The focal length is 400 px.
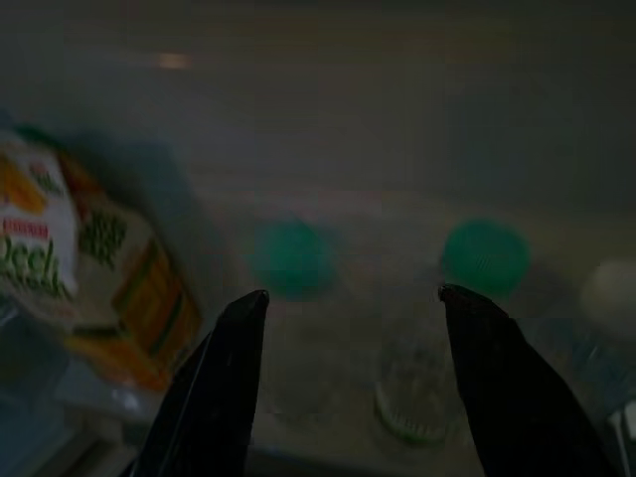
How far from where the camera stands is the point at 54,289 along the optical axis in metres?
0.222

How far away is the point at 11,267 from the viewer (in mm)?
221

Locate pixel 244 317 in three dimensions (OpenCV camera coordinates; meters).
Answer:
(-0.015, 0.018, 0.087)

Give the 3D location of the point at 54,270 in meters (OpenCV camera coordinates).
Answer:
(-0.142, 0.020, 0.217)

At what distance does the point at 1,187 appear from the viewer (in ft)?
0.681

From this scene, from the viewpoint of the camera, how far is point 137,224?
24.3 cm

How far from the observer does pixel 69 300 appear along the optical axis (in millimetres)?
225

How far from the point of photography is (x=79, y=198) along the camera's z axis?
211 mm

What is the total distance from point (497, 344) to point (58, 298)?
23.5 cm

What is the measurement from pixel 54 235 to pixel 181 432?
0.636ft

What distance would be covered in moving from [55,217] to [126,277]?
0.178 ft

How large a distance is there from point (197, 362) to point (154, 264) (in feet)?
0.659

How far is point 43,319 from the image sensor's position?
0.817 feet

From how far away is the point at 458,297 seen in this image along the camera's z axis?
0.323 feet
